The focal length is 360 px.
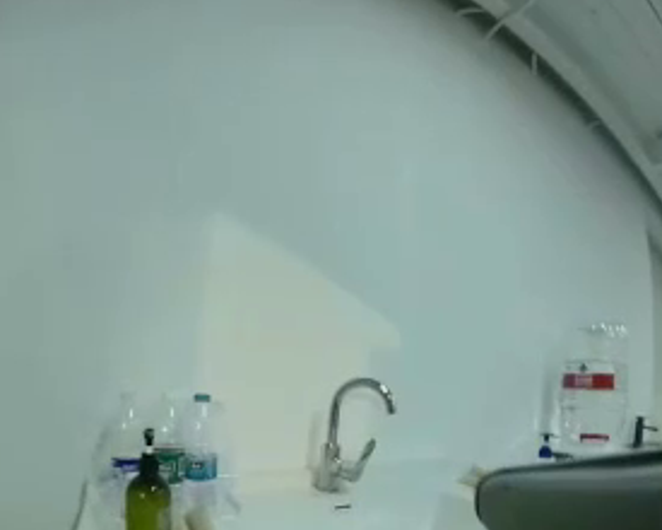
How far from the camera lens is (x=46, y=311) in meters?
0.58

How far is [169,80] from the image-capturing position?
0.85m

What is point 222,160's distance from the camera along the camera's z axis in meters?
0.86

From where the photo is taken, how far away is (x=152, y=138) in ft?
2.60

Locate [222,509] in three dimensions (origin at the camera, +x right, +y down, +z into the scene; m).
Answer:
(-0.201, 0.450, 0.552)

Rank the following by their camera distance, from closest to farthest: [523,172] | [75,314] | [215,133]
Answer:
[75,314], [215,133], [523,172]

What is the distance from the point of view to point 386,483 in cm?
78.8

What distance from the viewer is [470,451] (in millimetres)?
1060

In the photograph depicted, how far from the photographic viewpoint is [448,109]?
1.40m

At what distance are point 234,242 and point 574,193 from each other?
189.7 cm

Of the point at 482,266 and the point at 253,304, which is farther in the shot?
the point at 482,266

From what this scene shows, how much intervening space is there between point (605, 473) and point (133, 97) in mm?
999

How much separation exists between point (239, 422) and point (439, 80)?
1.41 meters

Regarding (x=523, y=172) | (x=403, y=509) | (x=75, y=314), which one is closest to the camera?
(x=75, y=314)

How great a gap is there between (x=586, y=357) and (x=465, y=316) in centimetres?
57.0

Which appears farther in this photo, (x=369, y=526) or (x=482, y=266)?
(x=482, y=266)

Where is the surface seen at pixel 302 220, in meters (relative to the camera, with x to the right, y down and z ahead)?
(-0.070, -0.111, 0.931)

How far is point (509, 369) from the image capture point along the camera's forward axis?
1252 mm

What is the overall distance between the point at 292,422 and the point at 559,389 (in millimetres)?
1150

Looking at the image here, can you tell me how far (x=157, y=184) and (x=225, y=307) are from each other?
0.31 metres

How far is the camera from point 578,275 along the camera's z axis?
1.73 m

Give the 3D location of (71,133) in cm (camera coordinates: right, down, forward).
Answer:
(-53.9, -32.0, 70.0)
